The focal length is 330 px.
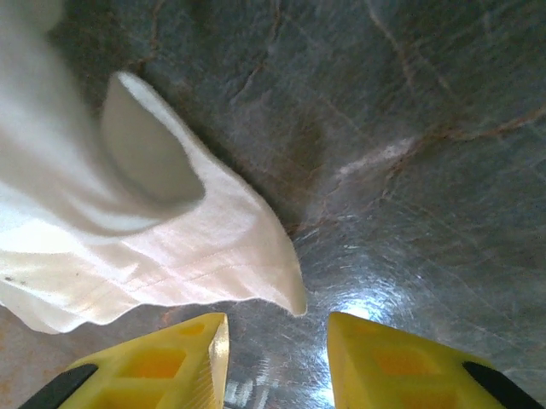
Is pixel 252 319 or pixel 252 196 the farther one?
pixel 252 319

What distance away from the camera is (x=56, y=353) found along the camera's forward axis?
0.65 meters

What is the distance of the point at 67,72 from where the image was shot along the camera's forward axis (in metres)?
0.08

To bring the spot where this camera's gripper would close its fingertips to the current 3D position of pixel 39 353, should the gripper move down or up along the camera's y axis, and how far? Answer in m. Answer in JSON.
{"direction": "down", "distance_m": 0.255}

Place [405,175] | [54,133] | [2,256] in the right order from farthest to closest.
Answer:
[2,256], [54,133], [405,175]

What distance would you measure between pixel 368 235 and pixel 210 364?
0.05m

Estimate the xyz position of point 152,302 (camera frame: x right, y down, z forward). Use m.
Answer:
(-0.058, 0.047, 0.155)

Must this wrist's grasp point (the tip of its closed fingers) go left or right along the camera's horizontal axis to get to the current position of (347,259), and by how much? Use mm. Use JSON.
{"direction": "right", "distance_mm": 19}

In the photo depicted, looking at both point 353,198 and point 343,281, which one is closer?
point 353,198

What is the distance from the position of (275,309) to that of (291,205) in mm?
62

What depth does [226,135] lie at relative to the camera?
75 mm

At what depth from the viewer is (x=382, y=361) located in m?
0.07

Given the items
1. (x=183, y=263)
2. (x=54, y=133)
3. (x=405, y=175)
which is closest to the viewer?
(x=405, y=175)

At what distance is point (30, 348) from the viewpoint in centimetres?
62.5

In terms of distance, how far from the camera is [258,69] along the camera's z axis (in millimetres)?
60

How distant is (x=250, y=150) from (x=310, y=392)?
0.584 feet

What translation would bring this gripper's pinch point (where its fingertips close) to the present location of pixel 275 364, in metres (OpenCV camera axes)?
(-0.001, 0.054, 0.089)

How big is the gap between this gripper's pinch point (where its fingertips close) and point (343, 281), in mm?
23

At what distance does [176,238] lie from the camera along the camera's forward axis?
0.359ft

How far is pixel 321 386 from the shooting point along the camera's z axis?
0.18 metres

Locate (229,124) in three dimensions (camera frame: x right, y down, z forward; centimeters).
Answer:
(-1.0, -1.7, 7.2)

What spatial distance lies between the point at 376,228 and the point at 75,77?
80mm

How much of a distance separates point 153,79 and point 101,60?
14 millimetres

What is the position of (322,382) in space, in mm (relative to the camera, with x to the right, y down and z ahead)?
(24, 95, 175)

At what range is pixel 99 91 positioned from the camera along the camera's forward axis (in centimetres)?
7.9

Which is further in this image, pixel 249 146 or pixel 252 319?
pixel 252 319
